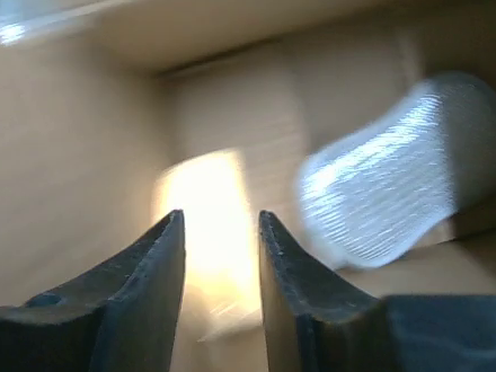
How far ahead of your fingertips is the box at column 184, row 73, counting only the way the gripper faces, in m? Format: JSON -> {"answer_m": 0.186}
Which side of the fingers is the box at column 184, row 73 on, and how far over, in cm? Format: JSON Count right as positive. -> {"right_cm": -3.5}
